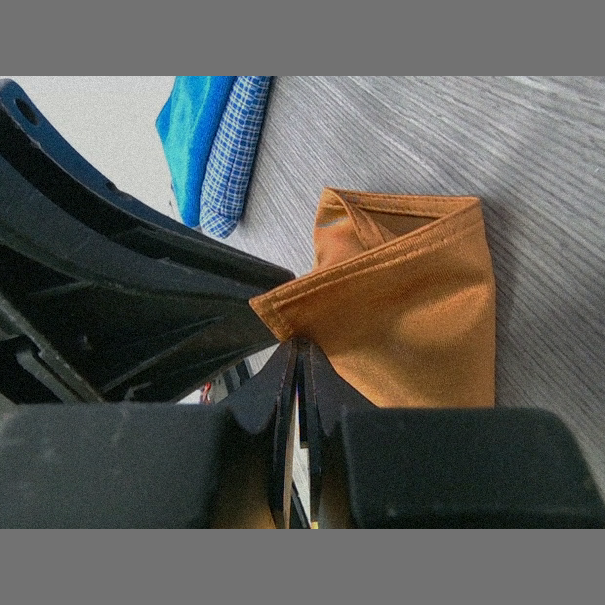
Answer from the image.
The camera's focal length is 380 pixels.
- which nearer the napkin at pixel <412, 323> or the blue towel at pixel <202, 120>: the napkin
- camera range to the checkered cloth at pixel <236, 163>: 11.1 inches
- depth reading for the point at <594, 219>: 3.8 inches
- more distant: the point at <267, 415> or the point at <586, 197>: the point at <586, 197>
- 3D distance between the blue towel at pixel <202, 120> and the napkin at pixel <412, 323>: 9.2 inches
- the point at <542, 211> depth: 4.2 inches
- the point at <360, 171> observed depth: 7.1 inches
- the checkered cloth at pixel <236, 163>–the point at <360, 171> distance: 5.3 inches
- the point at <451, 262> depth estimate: 4.5 inches
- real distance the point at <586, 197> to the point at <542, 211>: 0.5 inches
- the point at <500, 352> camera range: 4.8 inches
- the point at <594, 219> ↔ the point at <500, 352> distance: 1.8 inches
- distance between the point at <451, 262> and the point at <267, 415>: 2.9 inches
